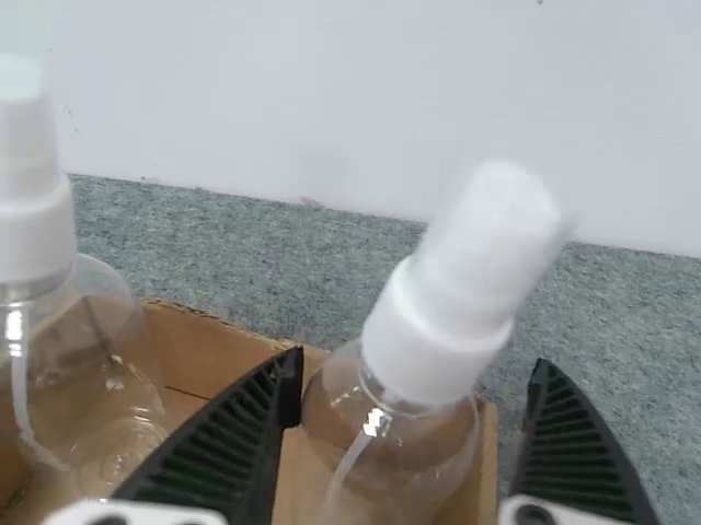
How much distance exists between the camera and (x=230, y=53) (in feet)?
0.95

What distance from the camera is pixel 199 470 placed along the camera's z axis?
0.09m

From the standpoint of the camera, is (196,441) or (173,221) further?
(173,221)

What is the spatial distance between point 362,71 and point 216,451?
0.26m

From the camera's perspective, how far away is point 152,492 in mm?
79

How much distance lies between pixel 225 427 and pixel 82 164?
1.094 ft

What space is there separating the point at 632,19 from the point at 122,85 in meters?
0.30

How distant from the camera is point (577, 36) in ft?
0.90

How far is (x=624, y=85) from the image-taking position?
11.55 inches

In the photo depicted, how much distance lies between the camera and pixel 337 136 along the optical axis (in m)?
0.33

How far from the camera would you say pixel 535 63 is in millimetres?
288

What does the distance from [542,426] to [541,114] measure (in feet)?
0.84

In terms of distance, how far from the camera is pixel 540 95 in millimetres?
300

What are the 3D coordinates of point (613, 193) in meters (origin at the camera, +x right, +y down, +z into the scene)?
(0.177, -0.049, 0.346)

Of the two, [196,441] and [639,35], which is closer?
[196,441]

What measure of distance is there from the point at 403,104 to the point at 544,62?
0.08m

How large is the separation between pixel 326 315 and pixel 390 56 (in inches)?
6.15

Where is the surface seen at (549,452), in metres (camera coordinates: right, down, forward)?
(0.034, 0.034, 0.090)

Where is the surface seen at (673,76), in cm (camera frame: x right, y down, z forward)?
(18.4, -11.0, 28.9)

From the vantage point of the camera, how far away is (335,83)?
301 mm
